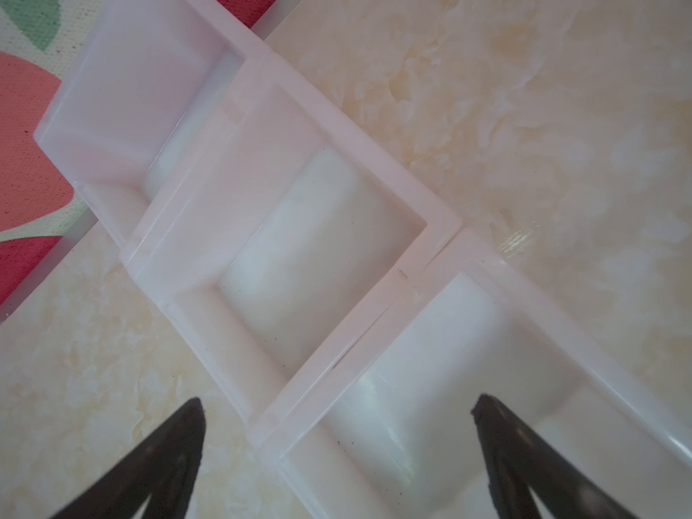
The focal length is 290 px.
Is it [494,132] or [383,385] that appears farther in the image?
[383,385]

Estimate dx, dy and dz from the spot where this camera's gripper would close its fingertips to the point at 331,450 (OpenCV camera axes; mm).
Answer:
(-7, 80, 115)

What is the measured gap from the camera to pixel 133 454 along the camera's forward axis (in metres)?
0.068

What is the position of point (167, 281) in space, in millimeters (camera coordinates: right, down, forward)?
(-118, 13, 189)

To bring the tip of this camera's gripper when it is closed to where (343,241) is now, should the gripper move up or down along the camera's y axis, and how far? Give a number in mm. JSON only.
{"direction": "up", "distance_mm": 60}

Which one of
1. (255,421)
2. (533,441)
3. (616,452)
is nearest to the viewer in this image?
(533,441)

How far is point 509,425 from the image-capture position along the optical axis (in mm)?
80

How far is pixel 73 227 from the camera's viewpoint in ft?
1.029

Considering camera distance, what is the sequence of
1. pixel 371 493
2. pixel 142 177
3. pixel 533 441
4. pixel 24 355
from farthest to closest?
pixel 24 355
pixel 142 177
pixel 371 493
pixel 533 441

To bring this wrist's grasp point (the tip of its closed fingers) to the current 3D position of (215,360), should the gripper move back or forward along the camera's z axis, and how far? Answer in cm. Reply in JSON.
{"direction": "forward", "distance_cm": 8.9}

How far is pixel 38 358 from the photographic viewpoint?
0.303m

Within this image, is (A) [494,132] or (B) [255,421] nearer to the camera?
(B) [255,421]

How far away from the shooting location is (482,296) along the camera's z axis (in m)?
0.191

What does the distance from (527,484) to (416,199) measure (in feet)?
0.305

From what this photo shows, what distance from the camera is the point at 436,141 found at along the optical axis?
0.646 feet

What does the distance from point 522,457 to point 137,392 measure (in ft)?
1.026

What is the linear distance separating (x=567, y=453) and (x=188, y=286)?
266 millimetres

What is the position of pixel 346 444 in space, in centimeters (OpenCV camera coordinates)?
(0.0, 12.5, 21.6)

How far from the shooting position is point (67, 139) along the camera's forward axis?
201mm

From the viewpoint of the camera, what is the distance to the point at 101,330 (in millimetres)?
280

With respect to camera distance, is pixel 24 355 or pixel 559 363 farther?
pixel 24 355

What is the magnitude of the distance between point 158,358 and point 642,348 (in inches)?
13.84

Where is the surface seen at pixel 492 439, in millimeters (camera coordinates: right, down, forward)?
(43, 49, 88)

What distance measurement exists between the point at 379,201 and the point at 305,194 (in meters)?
0.058

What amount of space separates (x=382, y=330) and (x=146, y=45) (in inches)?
9.70

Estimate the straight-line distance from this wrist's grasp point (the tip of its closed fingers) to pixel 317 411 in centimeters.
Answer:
4.8

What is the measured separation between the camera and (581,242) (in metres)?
0.176
